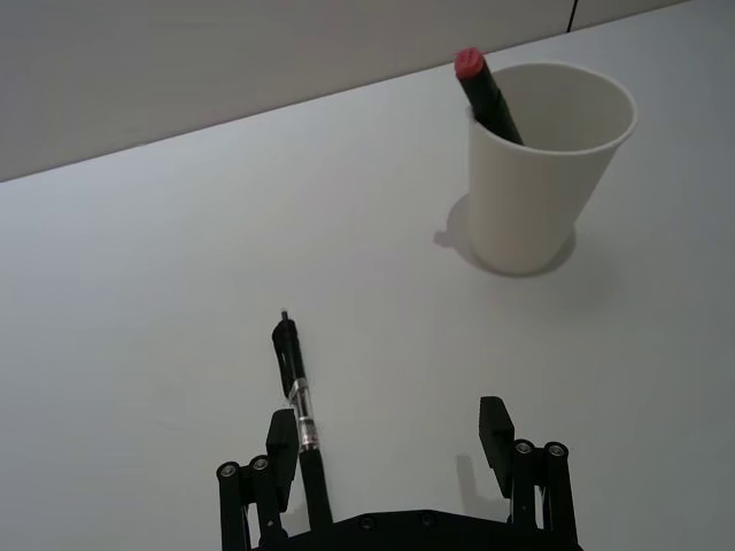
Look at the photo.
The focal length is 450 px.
Camera-to-spot at [103, 62] range, in m? 0.366 m
Is the spot at [190, 37] more than 0.2 m from where the picture was taken? (Y/N) Y
Could you estimate how far the spot at [215, 515] is from the camera, in m? 0.225 m
